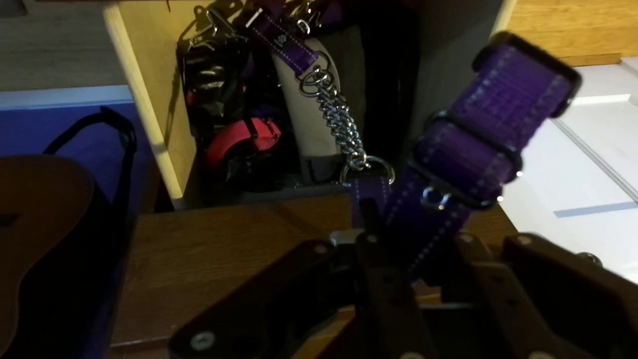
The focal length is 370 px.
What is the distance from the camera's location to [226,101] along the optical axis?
0.425m

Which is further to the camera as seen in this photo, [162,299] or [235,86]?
[235,86]

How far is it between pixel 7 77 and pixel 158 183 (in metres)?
1.287

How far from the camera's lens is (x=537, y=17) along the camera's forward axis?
50.79 inches

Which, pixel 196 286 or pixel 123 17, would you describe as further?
pixel 196 286

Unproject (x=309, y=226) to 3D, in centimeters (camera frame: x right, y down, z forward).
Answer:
(-1.1, 4.3, 34.2)

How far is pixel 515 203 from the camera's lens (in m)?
1.011

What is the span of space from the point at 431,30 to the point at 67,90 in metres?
1.376

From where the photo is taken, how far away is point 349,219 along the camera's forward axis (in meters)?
0.349

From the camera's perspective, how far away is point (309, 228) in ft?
1.117

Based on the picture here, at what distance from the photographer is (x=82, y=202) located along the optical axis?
0.692 meters

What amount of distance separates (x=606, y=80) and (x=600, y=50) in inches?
5.56

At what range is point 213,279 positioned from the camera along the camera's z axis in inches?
11.82

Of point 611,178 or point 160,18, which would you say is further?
point 611,178

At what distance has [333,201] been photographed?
366mm

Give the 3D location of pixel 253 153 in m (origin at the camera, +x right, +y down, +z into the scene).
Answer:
(-0.082, -0.034, 0.445)

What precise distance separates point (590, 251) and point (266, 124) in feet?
2.875
